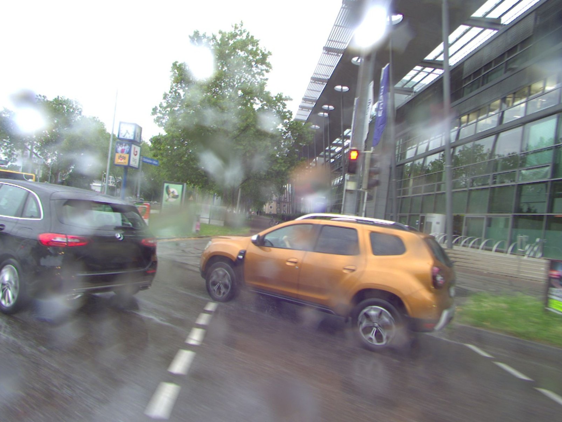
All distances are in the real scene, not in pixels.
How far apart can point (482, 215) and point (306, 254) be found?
25.8 meters

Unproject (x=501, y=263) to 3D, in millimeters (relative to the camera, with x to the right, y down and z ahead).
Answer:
(10058, 2325, 15924)

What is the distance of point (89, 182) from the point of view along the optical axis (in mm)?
74173

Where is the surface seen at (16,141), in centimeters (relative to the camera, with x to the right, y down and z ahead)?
(-4094, -1037, 5337)

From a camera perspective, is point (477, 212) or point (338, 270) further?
point (477, 212)

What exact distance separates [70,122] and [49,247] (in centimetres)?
7120

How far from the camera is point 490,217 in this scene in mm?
25758

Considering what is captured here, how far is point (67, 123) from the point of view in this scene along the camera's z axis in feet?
197

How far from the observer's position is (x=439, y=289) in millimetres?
4193

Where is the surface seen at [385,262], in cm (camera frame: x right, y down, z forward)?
(138, 65, 458)

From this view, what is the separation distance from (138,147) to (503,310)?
63.1ft

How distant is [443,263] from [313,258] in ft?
5.60

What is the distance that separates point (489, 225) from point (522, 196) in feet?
58.7

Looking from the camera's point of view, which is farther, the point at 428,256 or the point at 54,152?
the point at 54,152

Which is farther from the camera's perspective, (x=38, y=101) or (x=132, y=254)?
(x=38, y=101)

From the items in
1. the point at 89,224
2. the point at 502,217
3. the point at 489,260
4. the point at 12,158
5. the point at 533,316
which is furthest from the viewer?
the point at 12,158

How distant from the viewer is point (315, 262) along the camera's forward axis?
5005 millimetres

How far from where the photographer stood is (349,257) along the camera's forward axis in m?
4.90

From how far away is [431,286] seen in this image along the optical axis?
4195mm

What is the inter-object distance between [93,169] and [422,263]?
272 ft

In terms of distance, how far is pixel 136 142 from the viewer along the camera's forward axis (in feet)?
65.9

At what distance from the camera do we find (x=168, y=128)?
32.3m

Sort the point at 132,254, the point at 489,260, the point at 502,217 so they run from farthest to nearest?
the point at 502,217
the point at 489,260
the point at 132,254
